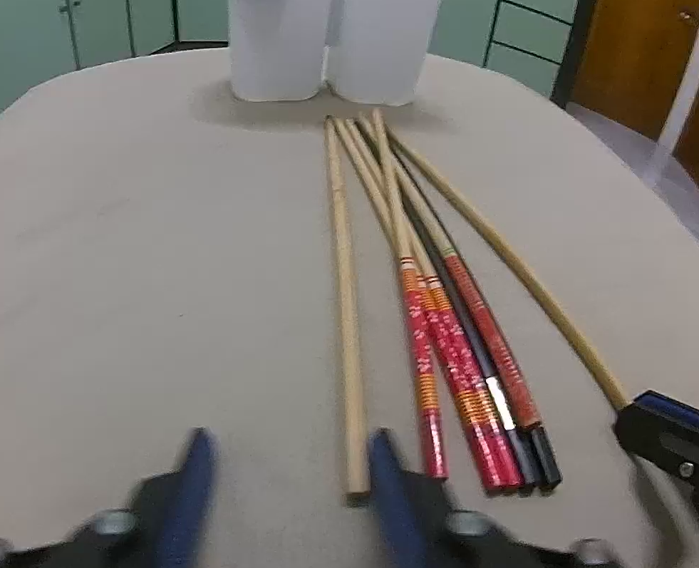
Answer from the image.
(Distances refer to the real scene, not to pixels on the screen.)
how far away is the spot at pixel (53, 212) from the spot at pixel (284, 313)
135 mm
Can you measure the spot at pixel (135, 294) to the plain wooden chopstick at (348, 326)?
80 mm
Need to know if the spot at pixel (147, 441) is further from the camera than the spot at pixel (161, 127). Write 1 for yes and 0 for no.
0
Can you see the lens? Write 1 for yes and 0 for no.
0
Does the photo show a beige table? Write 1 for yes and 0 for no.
1
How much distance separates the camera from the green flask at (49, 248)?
I can't tell, because I don't see any green flask.
